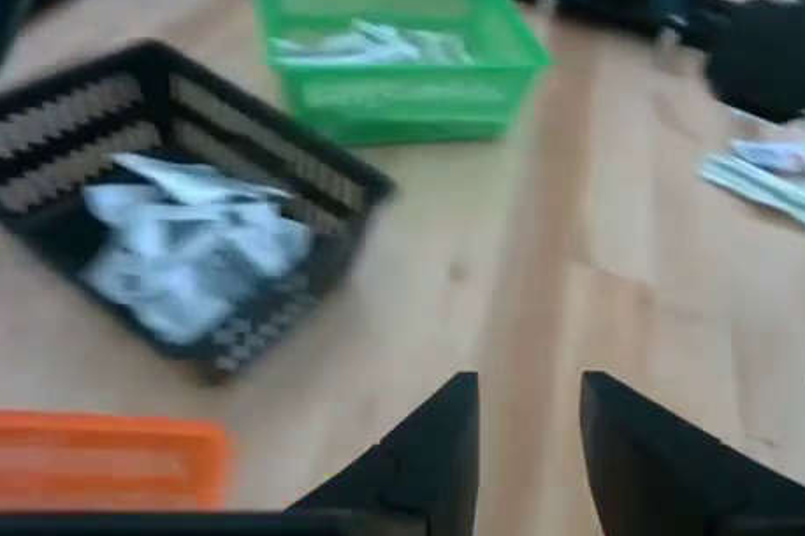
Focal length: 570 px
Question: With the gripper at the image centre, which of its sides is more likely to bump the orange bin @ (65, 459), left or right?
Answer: left

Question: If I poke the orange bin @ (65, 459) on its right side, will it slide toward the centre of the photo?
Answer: no

